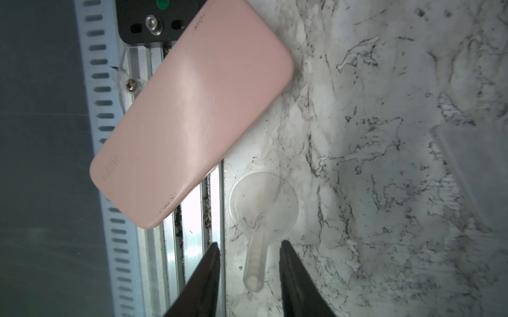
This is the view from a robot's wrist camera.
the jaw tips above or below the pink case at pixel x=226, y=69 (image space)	Below
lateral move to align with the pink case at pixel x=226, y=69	Left by 11 mm
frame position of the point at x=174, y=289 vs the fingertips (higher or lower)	Lower
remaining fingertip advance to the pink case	60 mm
